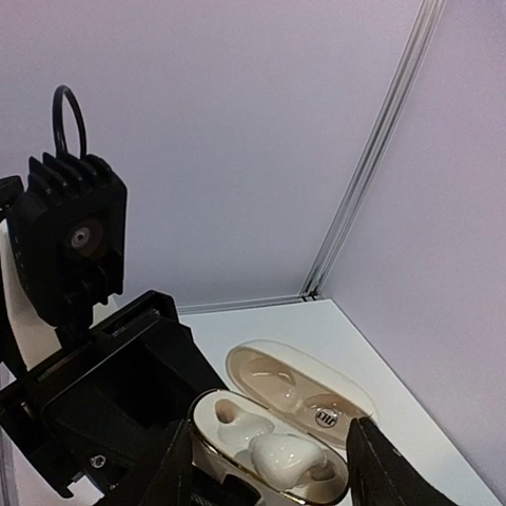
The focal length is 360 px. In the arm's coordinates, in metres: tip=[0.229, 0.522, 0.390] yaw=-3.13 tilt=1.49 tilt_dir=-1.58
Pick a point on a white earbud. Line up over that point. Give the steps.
White earbud: at (283, 458)
Where the gripper would land: (269, 437)
Gap right in the picture ≈ 0.002 m
Gap up in the picture ≈ -0.009 m
Picture right, in the arm's axes = (cos(yaw), sin(yaw)) = (cos(-3.13), sin(-3.13)) = (-1.000, -0.012)
Picture up, in the arm's axes = (-sin(yaw), cos(yaw)) = (0.012, -1.000)
Move = gap right * picture right + gap up * picture up = 0.002 * (-1.000, -0.012) + (-0.009) * (0.012, -1.000) = (-0.002, 0.009) m
Goal = tip + move = (0.229, 0.522) + (-0.002, 0.009) = (0.227, 0.531) m
Length of the move = sqrt((-0.002)^2 + 0.009^2) = 0.009 m
Lined up before moving (within 0.02 m)? 0.009 < 0.02, so yes
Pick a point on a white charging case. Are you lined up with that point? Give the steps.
White charging case: at (297, 395)
Where the gripper would land: (269, 437)
Gap right in the picture ≈ 0.009 m
Gap up in the picture ≈ 0.016 m
Picture right, in the arm's axes = (cos(yaw), sin(yaw)) = (cos(-3.13), sin(-3.13)) = (-1.000, -0.012)
Picture up, in the arm's axes = (-sin(yaw), cos(yaw)) = (0.012, -1.000)
Move = gap right * picture right + gap up * picture up = 0.009 * (-1.000, -0.012) + 0.016 * (0.012, -1.000) = (-0.009, -0.016) m
Goal = tip + move = (0.229, 0.522) + (-0.009, -0.016) = (0.220, 0.506) m
Length of the move = sqrt((-0.009)^2 + (-0.016)^2) = 0.018 m
Lined up (within 0.02 m)? 0.018 < 0.02, so yes
